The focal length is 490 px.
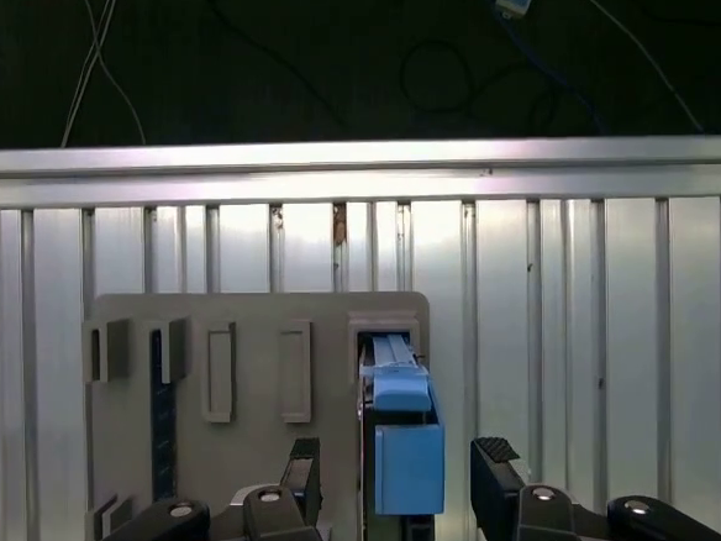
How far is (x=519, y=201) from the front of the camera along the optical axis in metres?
0.302

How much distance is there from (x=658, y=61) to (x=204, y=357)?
4.117 ft

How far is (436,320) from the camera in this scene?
0.996ft

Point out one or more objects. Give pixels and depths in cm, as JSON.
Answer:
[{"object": "fixture", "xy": [259, 361], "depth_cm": 29.8}]

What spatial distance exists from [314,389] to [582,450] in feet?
0.558

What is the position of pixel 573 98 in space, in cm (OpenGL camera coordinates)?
(49.3, 39.8, -111.8)

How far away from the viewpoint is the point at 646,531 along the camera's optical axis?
0.098 metres

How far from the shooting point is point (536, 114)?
1.123 metres

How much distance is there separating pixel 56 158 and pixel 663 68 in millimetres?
1266

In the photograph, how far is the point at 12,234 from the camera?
1.022 feet

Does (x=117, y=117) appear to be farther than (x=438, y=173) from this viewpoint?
Yes

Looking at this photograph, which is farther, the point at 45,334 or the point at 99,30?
the point at 99,30

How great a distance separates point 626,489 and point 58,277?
380 mm

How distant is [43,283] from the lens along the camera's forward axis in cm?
31.1

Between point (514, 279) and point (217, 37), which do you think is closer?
point (514, 279)

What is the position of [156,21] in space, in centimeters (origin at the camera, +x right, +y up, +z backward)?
(-48.2, 58.8, -115.0)

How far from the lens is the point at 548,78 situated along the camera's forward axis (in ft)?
3.669

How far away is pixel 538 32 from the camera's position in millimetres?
1115
